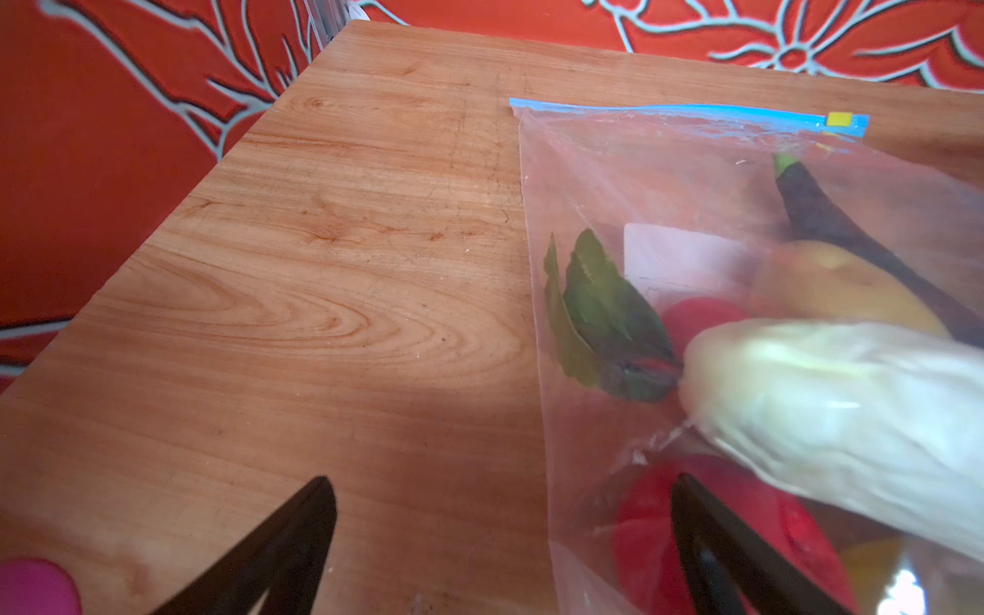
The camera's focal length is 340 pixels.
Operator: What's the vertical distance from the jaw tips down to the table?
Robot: The tips are 6.3 centimeters up.
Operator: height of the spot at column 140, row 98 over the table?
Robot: Its height is 2.7 centimeters.
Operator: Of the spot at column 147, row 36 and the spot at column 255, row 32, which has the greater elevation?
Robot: The spot at column 147, row 36 is higher.
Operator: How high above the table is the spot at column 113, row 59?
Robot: It's 5.1 centimeters up.
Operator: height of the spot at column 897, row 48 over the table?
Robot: Its height is 1.7 centimeters.
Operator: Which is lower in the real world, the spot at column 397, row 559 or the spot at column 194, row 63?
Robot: It's the spot at column 397, row 559.
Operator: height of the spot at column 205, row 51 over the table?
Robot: Its height is 2.6 centimeters.
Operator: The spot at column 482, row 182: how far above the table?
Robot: It's 0.0 centimeters up.
